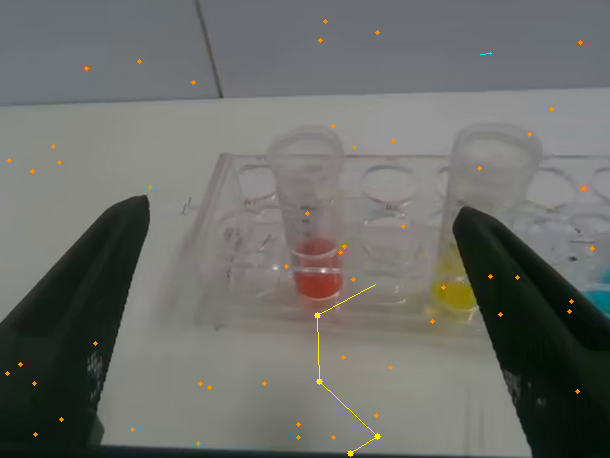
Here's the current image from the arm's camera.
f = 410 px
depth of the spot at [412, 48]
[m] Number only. 0.374
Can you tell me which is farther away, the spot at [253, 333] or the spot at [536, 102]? spot at [536, 102]
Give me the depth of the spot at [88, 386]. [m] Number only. 0.077
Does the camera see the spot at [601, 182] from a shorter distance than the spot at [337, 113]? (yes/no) Yes.
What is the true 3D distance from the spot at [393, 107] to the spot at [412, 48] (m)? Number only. 0.052
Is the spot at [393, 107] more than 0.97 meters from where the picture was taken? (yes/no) No.
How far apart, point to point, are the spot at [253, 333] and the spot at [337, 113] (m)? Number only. 0.239
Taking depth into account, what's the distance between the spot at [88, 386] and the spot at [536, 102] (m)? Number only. 0.419
